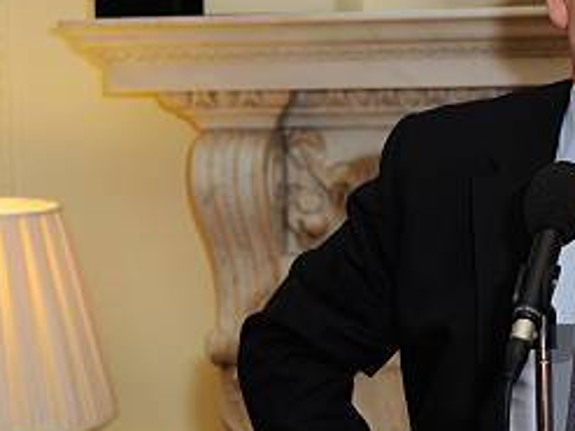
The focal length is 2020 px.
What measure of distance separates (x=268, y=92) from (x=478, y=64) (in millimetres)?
335

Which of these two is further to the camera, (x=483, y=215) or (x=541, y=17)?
(x=541, y=17)

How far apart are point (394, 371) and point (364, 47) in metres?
0.53

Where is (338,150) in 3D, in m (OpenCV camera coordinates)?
(0.08, -0.10, 3.20)

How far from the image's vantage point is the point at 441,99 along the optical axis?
3081mm

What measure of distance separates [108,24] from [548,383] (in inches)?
66.2

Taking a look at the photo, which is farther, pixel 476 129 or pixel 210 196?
pixel 210 196

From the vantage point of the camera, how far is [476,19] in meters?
2.95

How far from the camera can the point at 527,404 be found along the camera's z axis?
2.08m

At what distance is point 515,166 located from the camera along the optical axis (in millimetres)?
2184

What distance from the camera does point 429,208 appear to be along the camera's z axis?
2.19 meters

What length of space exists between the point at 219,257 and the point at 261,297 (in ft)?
0.30

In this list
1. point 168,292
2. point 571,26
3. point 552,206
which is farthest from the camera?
point 168,292

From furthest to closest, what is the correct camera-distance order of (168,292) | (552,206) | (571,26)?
(168,292)
(571,26)
(552,206)

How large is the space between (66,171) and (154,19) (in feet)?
1.55

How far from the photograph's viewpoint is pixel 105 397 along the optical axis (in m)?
3.14

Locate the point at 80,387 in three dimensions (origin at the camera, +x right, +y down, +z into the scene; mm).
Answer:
(-313, 261, 3084)

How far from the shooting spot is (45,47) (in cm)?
348

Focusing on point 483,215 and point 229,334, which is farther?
point 229,334

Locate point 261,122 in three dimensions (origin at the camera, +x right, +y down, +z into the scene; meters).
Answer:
(-0.04, -0.15, 3.17)

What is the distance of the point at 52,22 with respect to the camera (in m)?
3.46

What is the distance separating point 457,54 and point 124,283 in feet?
2.55

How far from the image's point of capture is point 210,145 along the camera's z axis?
320 cm
